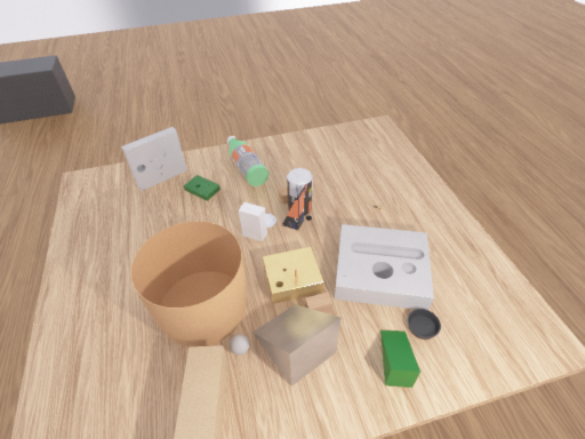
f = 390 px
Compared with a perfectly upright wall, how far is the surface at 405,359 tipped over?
58°
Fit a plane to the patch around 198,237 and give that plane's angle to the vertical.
1°
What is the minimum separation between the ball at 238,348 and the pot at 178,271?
18 millimetres
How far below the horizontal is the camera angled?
46°
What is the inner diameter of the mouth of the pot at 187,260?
209 millimetres
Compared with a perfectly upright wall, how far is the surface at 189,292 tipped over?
90°
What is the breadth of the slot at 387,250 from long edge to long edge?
33 millimetres
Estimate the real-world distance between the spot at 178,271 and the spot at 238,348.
246 millimetres
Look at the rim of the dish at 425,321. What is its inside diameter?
62 millimetres
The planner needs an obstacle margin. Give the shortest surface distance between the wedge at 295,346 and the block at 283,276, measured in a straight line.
13 millimetres
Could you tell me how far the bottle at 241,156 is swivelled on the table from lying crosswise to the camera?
62°
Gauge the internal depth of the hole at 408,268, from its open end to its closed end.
12 millimetres
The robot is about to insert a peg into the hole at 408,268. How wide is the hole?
33 millimetres
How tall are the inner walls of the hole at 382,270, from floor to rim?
51 millimetres
